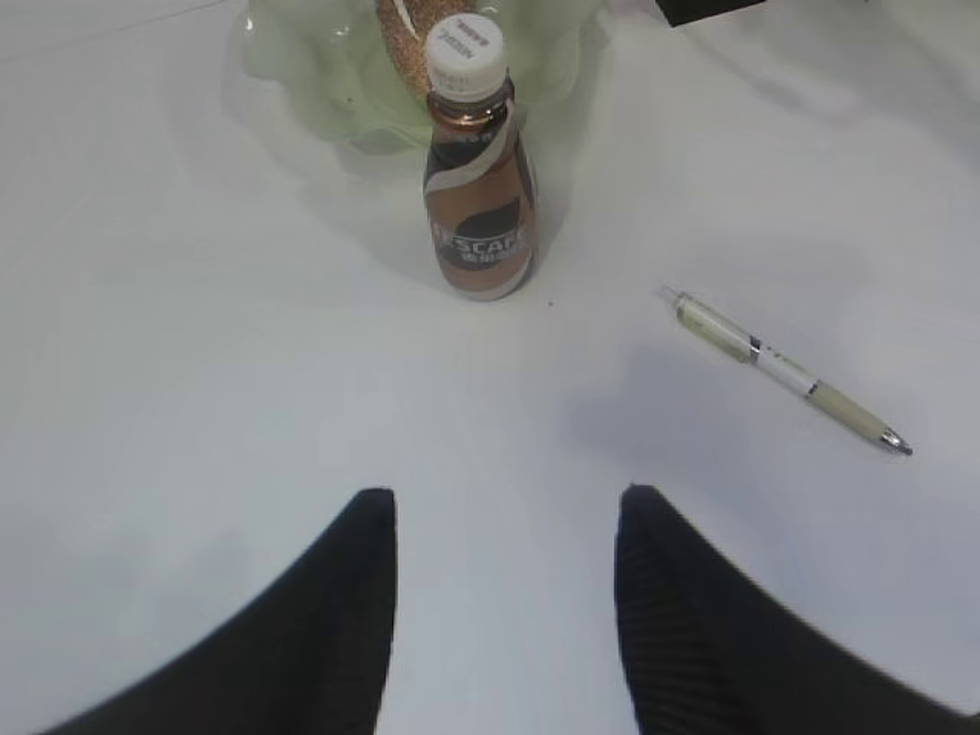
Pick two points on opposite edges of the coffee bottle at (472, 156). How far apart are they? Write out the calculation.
Physical size ≈ 4.6 cm
Edges: (429, 156), (527, 156)
Size in pixels = 527 - 429 = 98 px
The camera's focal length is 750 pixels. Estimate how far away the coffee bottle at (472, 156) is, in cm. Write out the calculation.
Distance = focal length * physical size / size in pixels = 750 * 4.6 / 98 = 35.2 cm
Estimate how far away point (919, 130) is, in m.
0.457
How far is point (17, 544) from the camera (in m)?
0.384
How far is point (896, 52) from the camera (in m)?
0.484
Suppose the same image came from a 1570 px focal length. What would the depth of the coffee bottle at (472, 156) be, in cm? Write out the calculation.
Distance = focal length * physical size / size in pixels = 1570 * 4.6 / 98 = 73.7 cm
